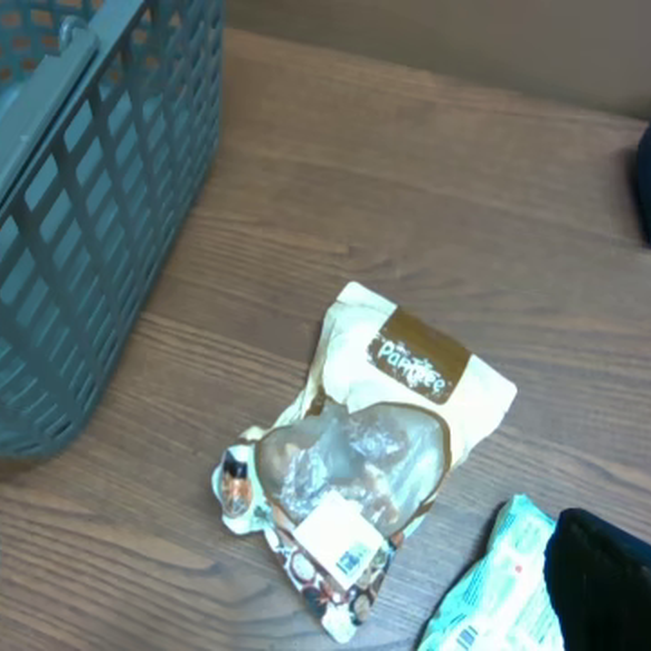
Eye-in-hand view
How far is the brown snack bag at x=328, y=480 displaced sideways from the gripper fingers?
Looks like 4.2 cm right.

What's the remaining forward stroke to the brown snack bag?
About 23.5 cm, forward only.

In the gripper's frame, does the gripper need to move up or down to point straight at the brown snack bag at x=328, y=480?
Go down.

